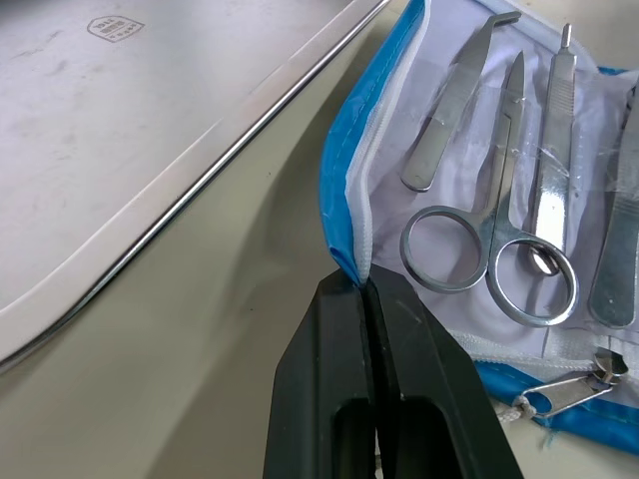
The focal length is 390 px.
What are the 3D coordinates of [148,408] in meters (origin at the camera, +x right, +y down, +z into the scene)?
(-0.041, 0.040, 0.093)

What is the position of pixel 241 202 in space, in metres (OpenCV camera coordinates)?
(-0.026, -0.012, 0.125)

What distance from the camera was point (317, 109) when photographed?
15.5cm

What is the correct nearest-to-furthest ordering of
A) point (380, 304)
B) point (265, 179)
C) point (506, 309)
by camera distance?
point (380, 304), point (506, 309), point (265, 179)

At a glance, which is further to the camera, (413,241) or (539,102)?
(539,102)

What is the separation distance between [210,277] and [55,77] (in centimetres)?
10.9

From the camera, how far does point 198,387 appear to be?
0.096 metres

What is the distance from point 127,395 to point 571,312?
4.44 inches

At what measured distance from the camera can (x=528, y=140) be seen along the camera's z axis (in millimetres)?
133

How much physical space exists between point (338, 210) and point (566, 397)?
0.234 ft

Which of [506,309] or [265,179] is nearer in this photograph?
[506,309]

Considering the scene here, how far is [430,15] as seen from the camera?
0.529 feet

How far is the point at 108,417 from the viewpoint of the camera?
91mm

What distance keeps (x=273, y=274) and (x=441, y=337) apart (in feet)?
0.191

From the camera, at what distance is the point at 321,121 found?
152mm

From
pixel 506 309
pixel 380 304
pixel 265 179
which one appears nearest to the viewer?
pixel 380 304

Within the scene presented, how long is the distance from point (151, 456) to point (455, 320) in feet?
0.259

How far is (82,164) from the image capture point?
12.3 cm

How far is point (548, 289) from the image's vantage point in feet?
0.346

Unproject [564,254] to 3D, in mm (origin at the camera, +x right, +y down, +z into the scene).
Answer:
(67, 4, 106)

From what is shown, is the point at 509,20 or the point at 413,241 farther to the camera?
the point at 509,20

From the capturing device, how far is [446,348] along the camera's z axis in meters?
0.066

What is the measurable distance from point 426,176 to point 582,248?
0.163 ft
